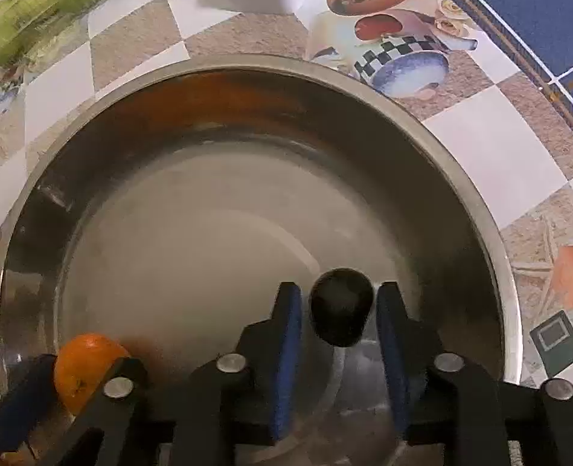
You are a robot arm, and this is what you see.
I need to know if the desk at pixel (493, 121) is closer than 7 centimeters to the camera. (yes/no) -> no
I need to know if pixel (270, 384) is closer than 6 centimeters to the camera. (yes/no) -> no
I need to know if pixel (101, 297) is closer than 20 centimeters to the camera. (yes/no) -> yes
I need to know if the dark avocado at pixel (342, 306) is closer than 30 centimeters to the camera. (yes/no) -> yes
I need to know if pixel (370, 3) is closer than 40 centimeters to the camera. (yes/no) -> yes
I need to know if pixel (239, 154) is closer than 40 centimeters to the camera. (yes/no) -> yes
